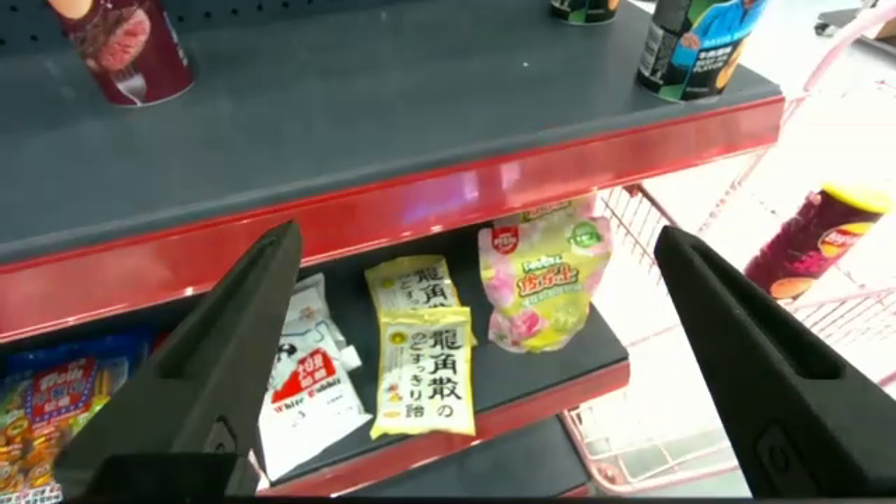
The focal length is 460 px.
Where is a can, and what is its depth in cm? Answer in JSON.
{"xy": [702, 28], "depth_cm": 29.9}
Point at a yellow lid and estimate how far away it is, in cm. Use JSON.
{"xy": [863, 198], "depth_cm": 44.3}
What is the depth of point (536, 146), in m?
0.300
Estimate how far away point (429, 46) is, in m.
0.416
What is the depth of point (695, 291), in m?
0.111
